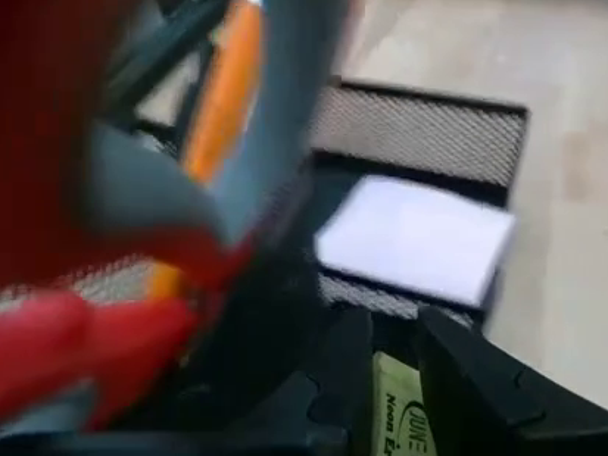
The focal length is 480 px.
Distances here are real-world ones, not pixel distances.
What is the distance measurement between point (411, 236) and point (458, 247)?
2.0 centimetres

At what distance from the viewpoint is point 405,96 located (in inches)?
7.74

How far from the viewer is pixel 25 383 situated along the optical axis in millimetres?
67

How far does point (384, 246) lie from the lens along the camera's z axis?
0.655 ft

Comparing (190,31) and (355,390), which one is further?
(190,31)

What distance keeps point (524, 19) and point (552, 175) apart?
15.9 cm

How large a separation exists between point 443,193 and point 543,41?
0.168 metres

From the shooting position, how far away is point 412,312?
0.476 feet

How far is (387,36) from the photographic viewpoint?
33.0cm

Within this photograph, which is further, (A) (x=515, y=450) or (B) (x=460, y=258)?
(B) (x=460, y=258)

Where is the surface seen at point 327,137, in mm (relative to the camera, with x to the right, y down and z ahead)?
(12, -44, 231)

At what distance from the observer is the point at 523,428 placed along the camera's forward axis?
54mm

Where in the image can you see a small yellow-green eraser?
[396,430]

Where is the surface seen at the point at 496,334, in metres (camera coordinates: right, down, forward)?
(0.074, 0.041, 0.176)

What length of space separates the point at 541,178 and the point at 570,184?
1.4 centimetres

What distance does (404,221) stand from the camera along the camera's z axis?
0.206 meters

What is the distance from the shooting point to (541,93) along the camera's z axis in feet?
0.880

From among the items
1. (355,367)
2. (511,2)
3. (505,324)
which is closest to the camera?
(355,367)
